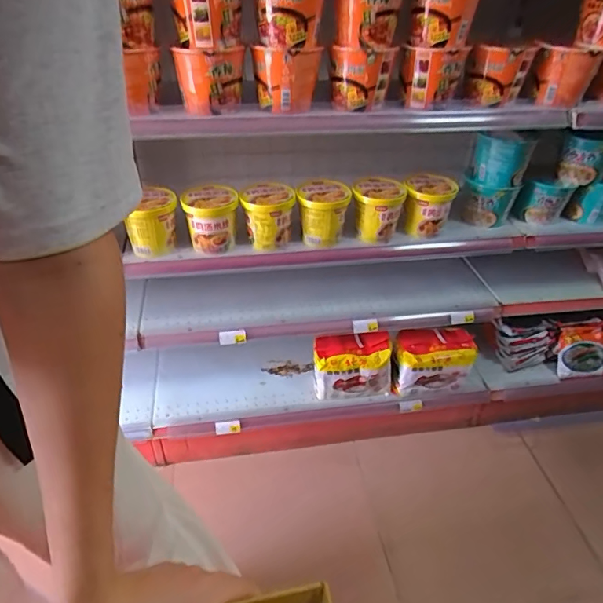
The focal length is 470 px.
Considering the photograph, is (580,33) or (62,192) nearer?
(62,192)

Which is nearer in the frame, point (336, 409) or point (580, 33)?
point (580, 33)

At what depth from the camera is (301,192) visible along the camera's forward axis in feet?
3.144

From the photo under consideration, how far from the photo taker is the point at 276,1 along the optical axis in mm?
735

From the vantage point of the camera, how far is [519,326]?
4.401ft

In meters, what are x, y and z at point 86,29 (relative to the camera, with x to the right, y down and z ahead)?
(-0.113, -0.143, 0.247)

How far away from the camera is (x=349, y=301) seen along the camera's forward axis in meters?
1.163

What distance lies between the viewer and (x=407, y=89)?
0.869 meters

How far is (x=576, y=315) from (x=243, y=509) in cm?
99.3

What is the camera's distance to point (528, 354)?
1.310 m

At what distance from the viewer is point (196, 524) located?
2.728 ft

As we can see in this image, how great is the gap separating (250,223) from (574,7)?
71.9 cm

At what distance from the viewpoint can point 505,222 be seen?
1106 mm

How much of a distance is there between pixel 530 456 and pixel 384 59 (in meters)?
1.092

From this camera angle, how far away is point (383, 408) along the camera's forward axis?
1240 mm

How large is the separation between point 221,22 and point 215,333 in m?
0.623

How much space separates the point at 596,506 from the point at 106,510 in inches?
49.30

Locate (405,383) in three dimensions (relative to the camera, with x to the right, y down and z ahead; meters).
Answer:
(0.266, 0.210, 1.206)

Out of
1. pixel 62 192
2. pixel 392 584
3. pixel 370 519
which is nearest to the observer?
pixel 62 192

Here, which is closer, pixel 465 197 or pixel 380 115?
pixel 380 115

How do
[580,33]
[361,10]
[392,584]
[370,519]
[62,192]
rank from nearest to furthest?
[62,192] < [361,10] < [580,33] < [392,584] < [370,519]

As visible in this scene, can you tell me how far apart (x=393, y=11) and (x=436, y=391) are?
33.63 inches

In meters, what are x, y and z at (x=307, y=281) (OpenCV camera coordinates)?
(0.015, -0.050, 1.182)
